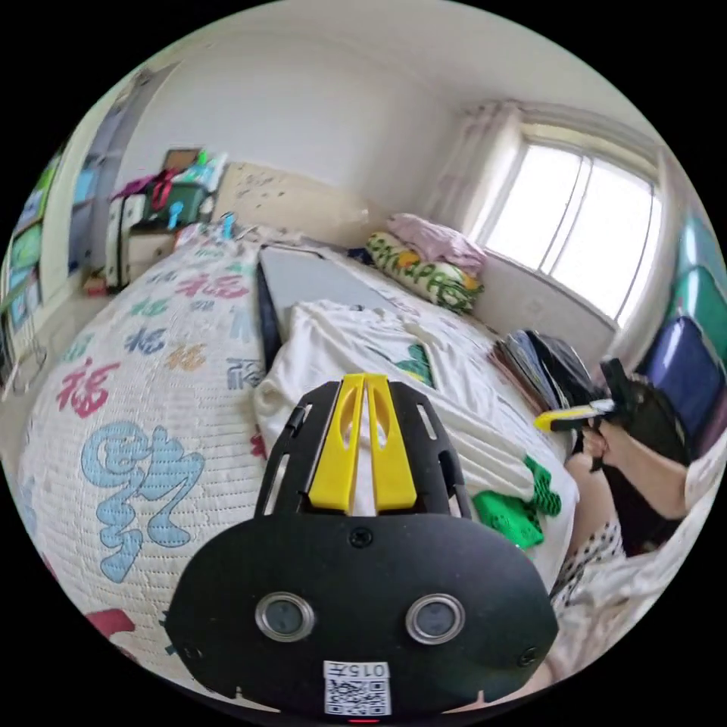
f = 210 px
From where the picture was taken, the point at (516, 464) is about 0.38 m away.
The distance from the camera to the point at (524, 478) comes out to 0.35 m.
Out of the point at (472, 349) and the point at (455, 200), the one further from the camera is the point at (455, 200).
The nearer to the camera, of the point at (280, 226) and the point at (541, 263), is the point at (541, 263).
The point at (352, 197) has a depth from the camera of 2.26 m.
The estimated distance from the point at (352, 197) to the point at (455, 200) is 1.36 m.
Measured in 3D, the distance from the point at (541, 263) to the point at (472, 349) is 1.85 m.
